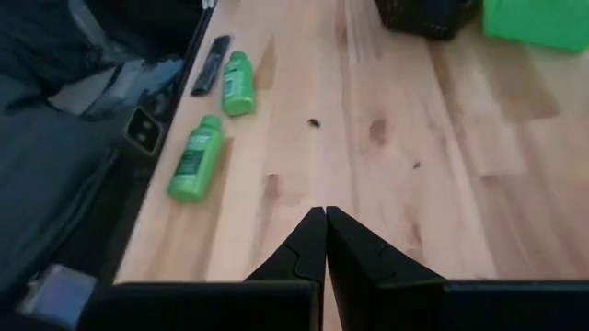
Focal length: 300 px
From the camera, how far is the spot at pixel [210, 24] in cm? Use a full sentence. Answer: The spot at pixel [210, 24] has a depth from the camera of 51 centimetres.
How far does the camera sit from the spot at pixel [202, 21] in cm? Use a full sentence. Answer: By my estimate, the spot at pixel [202, 21] is 52 centimetres from the camera.
Pick the farther one: the spot at pixel [403, 167] or the spot at pixel [404, 69]. Use a full sentence. Answer: In terms of distance to the camera, between the spot at pixel [403, 167] and the spot at pixel [404, 69] the larger belongs to the spot at pixel [404, 69].
